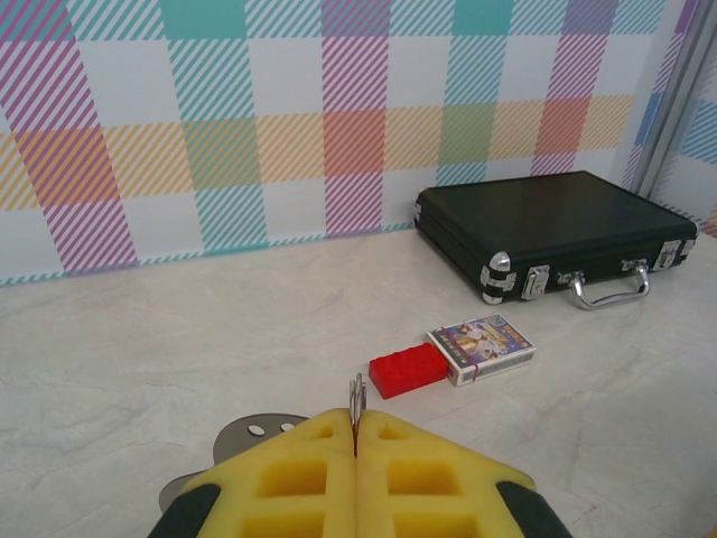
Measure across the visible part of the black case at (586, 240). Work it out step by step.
Actual size ≈ 32.4 cm
Edge pixels: (429, 240), (696, 240)
Size in the image = 696 - 429 = 267 px
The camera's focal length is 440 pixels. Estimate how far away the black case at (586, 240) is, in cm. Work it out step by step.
Distance from the camera = focal length · actual size / size in the image = 440 · 32.4 / 267 = 53.4 cm
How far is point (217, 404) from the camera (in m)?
0.374
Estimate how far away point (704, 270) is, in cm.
56.6
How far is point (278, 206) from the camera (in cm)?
61.4
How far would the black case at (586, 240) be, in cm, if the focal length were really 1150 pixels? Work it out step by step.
Distance from the camera = focal length · actual size / size in the image = 1150 · 32.4 / 267 = 139.6 cm
